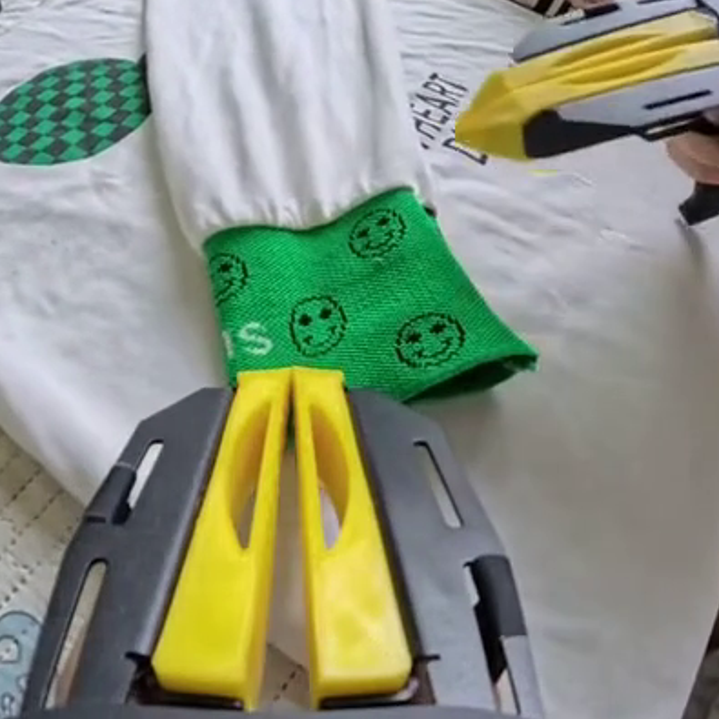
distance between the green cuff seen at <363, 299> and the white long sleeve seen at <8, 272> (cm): 17.2
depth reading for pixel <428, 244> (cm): 22.4
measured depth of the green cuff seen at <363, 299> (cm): 21.4
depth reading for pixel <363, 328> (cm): 20.6
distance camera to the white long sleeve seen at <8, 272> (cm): 20.7
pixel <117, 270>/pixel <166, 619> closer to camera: pixel <166, 619>
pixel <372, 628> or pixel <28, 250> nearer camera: pixel <372, 628>
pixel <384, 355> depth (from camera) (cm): 19.8
